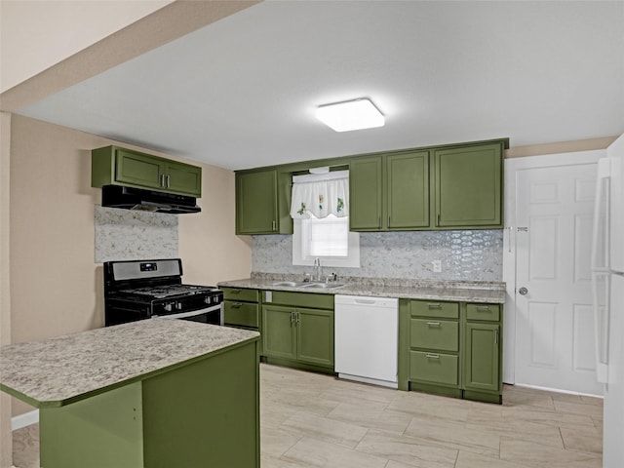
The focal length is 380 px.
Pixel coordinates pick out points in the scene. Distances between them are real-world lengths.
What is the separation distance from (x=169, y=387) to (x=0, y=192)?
1.67 meters

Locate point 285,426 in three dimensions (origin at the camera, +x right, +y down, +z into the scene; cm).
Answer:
(-20, 142, 281)

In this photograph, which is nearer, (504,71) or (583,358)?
(504,71)

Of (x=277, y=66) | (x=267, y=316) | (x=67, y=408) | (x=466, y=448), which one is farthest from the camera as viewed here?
(x=267, y=316)

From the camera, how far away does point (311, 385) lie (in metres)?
3.62

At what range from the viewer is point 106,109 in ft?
8.98

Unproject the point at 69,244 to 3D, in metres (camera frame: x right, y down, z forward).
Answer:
(-1.98, 0.08, 3.12)

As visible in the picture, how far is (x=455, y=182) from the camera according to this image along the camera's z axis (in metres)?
3.58

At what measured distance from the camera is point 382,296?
3539mm

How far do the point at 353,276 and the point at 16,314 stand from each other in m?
3.09

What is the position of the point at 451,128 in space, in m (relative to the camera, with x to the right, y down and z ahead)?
(1.15, -0.87, 3.13)

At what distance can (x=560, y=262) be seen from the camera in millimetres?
3467

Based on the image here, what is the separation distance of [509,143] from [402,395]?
97.6 inches

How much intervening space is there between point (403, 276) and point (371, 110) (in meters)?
2.07

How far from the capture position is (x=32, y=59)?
5.52 ft

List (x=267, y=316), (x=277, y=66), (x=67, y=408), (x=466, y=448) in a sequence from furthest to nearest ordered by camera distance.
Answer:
(x=267, y=316) → (x=466, y=448) → (x=277, y=66) → (x=67, y=408)

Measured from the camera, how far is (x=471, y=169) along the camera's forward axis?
352 centimetres

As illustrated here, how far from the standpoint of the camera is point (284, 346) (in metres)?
4.10

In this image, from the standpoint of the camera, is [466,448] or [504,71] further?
[466,448]

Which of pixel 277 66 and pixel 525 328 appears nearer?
pixel 277 66

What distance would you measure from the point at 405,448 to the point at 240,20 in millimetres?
2648

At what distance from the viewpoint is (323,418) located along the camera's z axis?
293 centimetres

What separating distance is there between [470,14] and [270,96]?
4.20ft
